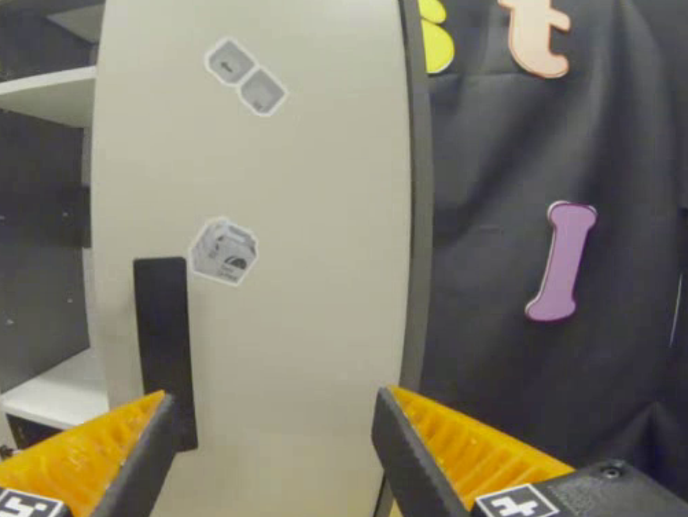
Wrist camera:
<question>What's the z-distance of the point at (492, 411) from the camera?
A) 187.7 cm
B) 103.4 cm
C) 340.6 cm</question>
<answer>B</answer>
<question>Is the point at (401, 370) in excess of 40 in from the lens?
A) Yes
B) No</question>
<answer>B</answer>
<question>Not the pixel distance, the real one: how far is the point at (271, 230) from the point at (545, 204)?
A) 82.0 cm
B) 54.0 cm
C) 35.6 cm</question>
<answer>A</answer>
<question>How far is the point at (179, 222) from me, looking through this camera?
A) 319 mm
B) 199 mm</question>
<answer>A</answer>
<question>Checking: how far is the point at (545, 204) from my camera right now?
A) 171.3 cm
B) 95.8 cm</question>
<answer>B</answer>
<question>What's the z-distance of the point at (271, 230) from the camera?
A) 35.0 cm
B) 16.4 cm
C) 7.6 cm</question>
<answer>A</answer>
